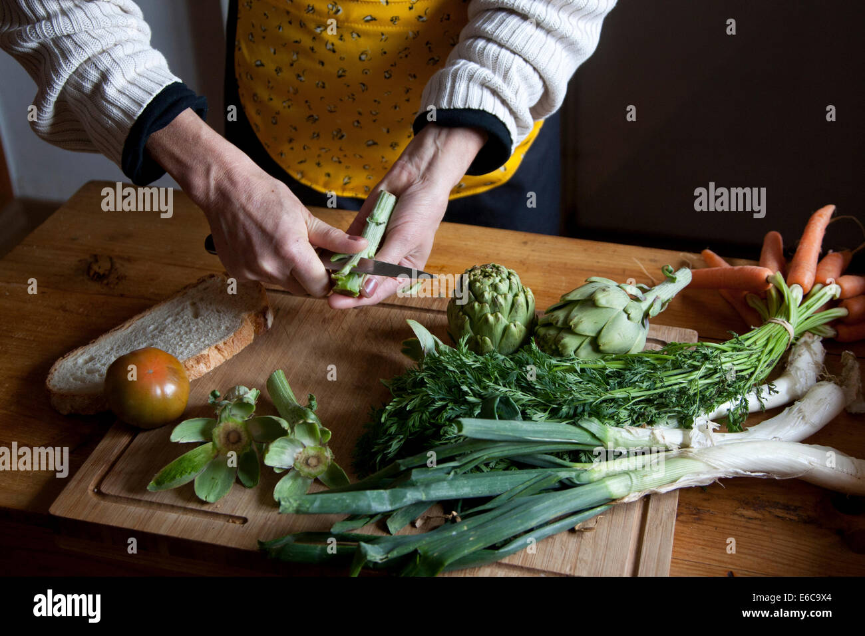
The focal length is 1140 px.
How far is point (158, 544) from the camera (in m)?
0.939
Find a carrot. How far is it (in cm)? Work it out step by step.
Position in the image: (809, 250)
Edge pixels: (798, 284), (824, 205)
Apparent size = √((824 - 798)² + (284 - 205)²) = 83 px
True size ≈ 8.4 cm
Depth = focal length · true size / apparent size = 1140 · 8.4 / 83 = 115.4 cm
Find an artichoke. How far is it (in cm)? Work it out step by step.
Position in the image: (606, 316)
Edge pixels: (537, 342), (689, 281)
Apparent size = √((689 - 537)² + (342 - 281)²) = 164 px
True size ≈ 14.7 cm
Depth = focal length · true size / apparent size = 1140 · 14.7 / 164 = 102.2 cm
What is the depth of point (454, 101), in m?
1.085
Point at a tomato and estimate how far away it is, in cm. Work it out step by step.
Position in the image: (147, 388)
Edge pixels: (106, 380), (189, 394)
Apparent size = √((189 - 106)² + (394 - 380)²) = 84 px
True size ≈ 7.3 cm
Depth = focal length · true size / apparent size = 1140 · 7.3 / 84 = 99.1 cm
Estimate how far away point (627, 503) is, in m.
0.948
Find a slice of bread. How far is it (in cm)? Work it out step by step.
Position in the image: (170, 331)
Edge pixels: (48, 388), (267, 295)
Apparent size = √((267 - 48)² + (388 - 295)²) = 238 px
True size ≈ 22.8 cm
Depth = focal length · true size / apparent size = 1140 · 22.8 / 238 = 109.2 cm
